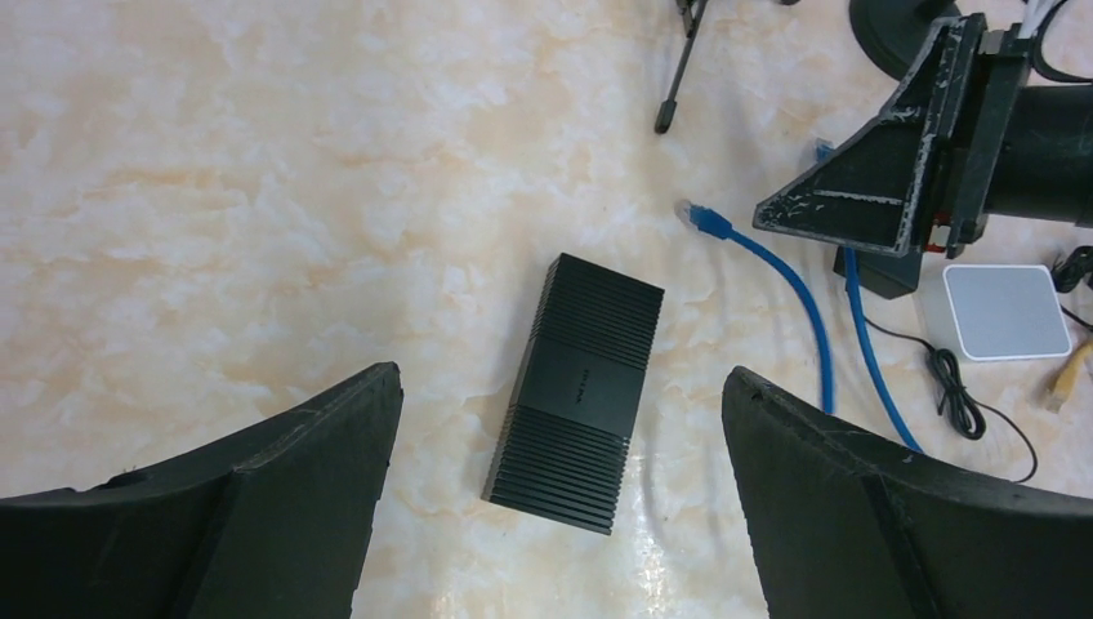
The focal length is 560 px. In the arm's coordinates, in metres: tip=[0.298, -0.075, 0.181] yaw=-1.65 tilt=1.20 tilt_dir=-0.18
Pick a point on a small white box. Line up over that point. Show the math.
Small white box: pixel (991, 312)
Where the gripper would land: (481, 436)
Error right in the image ≈ 0.355 m
Error up in the image ≈ 0.090 m
Image right, in the arm's axes = (cos(yaw), sin(yaw)) = (cos(-1.65), sin(-1.65)) = (-0.079, -0.997)
Image up, in the arm's axes = (-sin(yaw), cos(yaw)) = (0.997, -0.079)
Move = error right × image right + error up × image up = 0.355 × (-0.079, -0.997) + 0.090 × (0.997, -0.079) = (0.062, -0.361) m
Goal = tip + move = (0.298, -0.075) + (0.062, -0.361) = (0.360, -0.436) m
Distance to move = √(0.062² + (-0.361)²) = 0.366 m
Lined up to begin with (within 0.02 m)? 0.366 ≥ 0.02, so no
